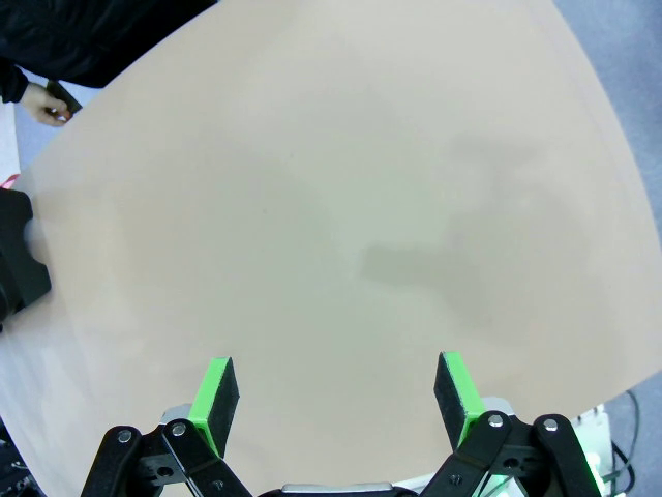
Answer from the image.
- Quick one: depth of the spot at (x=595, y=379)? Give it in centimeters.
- 31.7 centimeters
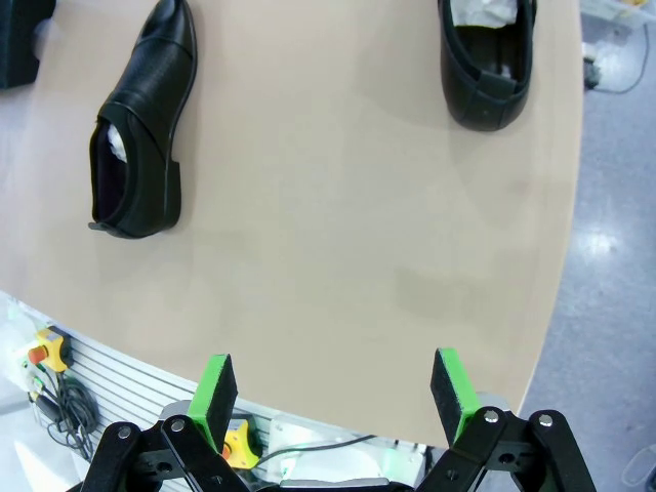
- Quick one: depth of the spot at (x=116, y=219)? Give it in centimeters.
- 29.5 centimeters
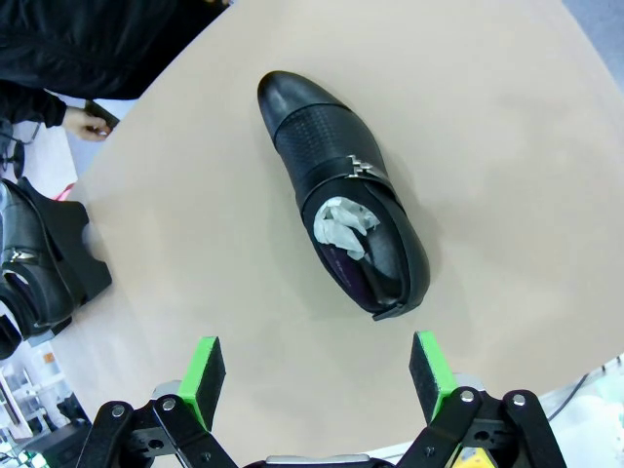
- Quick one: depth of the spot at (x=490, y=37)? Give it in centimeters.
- 27.8 centimeters
